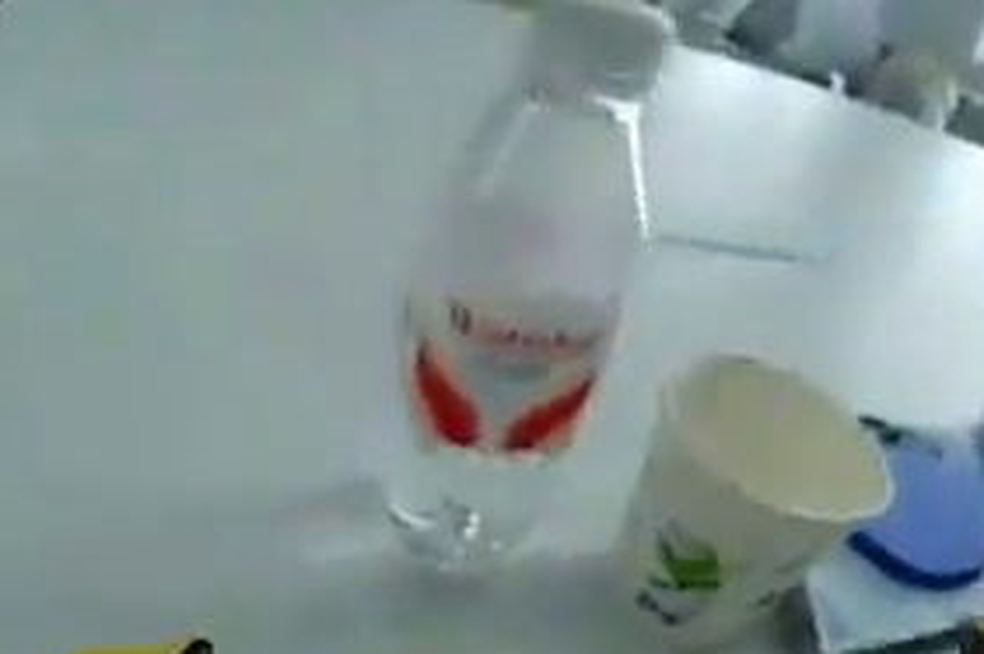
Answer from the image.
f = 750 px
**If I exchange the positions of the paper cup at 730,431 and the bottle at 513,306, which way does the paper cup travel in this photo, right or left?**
Left

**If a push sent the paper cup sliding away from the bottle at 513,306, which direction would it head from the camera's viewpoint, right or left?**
Right

